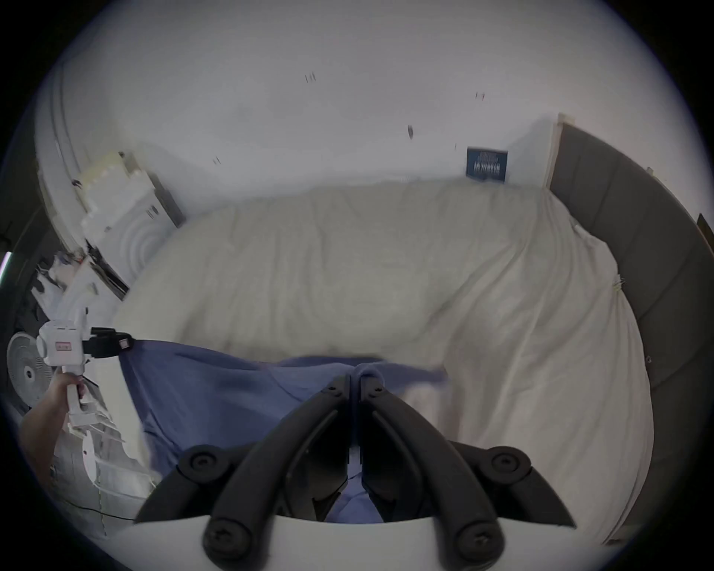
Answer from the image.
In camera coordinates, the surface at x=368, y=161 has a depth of 30.5 inches.
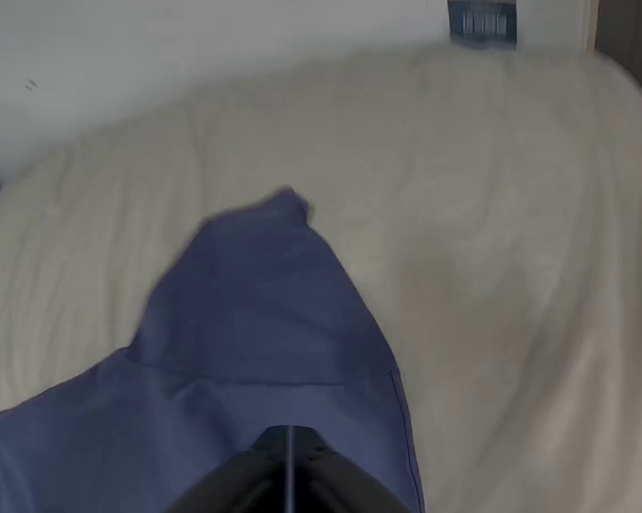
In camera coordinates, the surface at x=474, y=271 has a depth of 8.9 inches.
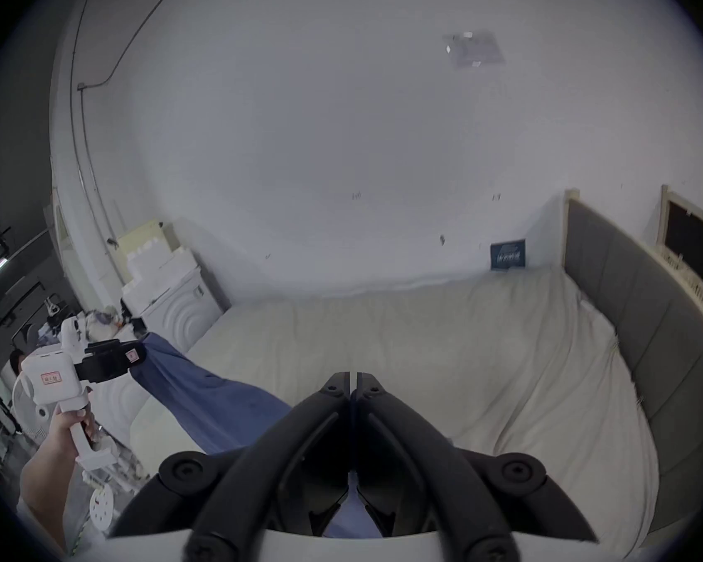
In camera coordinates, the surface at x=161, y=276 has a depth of 48.4 inches.
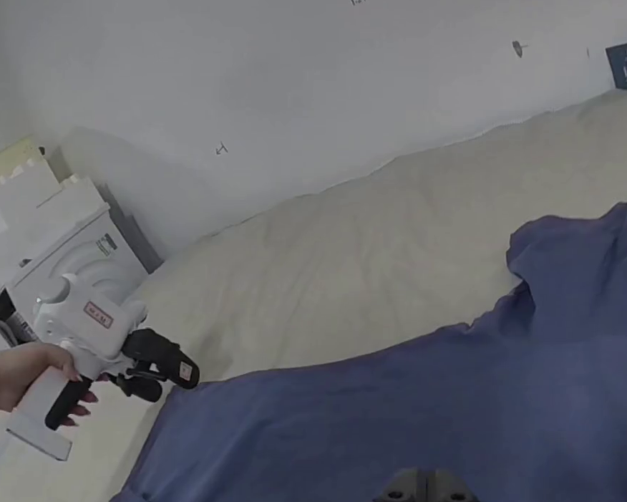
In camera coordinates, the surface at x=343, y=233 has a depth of 28.8 inches.
